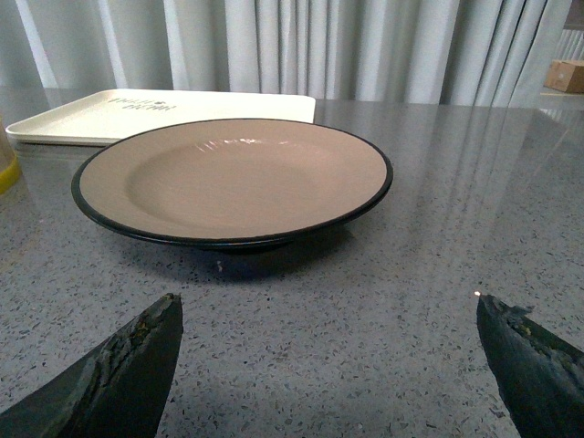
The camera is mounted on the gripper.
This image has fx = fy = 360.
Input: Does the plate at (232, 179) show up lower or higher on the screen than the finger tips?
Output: higher
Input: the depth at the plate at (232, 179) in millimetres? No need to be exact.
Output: 317
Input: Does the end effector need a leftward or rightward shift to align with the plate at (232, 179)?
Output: left
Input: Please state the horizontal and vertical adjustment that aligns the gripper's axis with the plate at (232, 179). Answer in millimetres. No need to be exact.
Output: 61 left / 56 down
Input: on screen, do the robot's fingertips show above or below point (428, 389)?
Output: above
